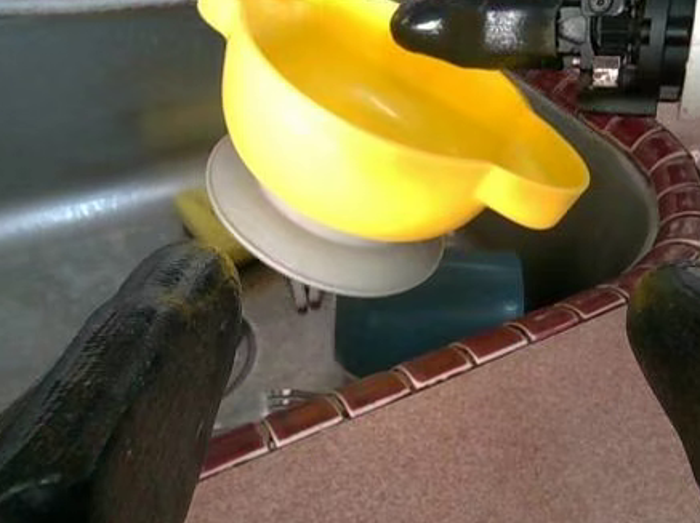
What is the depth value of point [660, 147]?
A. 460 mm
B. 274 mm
B. 274 mm
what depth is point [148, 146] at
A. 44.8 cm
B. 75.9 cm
A. 44.8 cm
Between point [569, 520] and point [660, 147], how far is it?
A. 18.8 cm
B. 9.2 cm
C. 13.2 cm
A. 18.8 cm
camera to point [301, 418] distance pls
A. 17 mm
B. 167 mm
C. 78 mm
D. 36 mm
B. 167 mm
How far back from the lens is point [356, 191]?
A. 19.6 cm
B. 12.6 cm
A. 19.6 cm
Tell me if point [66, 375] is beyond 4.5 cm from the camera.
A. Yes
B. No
A. Yes
